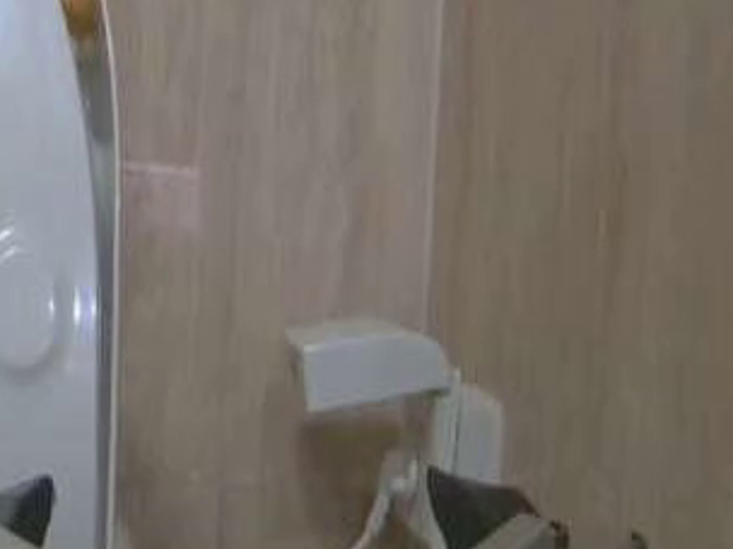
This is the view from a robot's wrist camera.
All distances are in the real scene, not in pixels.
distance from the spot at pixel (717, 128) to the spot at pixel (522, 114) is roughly 0.231 m
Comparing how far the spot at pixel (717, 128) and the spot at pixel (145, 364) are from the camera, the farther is the spot at pixel (145, 364).
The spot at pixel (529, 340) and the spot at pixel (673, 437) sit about 0.147 m from each other.
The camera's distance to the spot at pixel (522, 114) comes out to 0.717 m.
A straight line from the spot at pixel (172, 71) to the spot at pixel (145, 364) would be 0.194 m long.
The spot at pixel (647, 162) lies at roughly 0.558 m from the camera.
